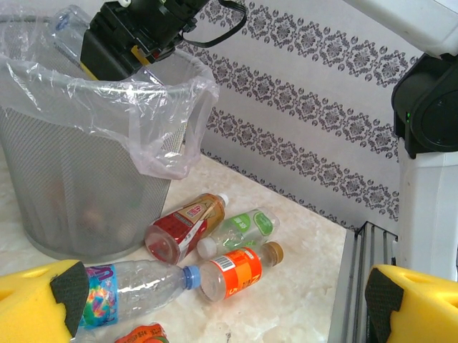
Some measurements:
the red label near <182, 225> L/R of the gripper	Left.
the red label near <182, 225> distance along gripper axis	28 cm.
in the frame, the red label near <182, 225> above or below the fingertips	Above.
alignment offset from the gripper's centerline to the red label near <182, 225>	Left by 7 cm and down by 19 cm.
